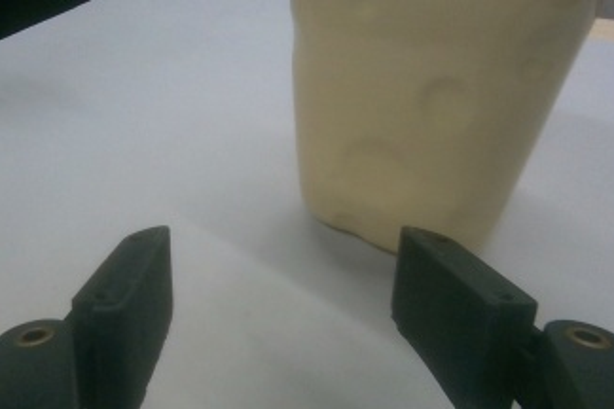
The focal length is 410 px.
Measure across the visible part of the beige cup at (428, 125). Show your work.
Actual size ~ 7.8 cm
Endpoints: (296, 125), (541, 125)
Apparent size = 541 - 296 = 245 px
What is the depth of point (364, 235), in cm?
17.9
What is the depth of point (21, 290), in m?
0.19
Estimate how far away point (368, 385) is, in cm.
14.4
